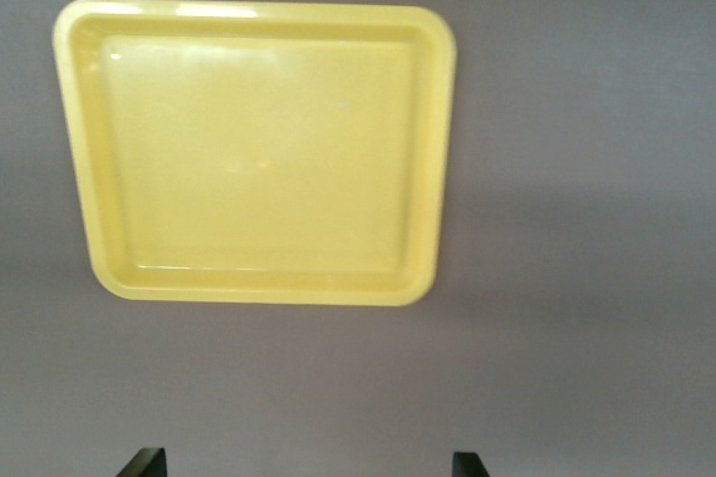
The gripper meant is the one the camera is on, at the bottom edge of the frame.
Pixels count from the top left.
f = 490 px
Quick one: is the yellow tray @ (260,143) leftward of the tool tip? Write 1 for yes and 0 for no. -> 1
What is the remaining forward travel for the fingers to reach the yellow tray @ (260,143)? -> 0.31 m
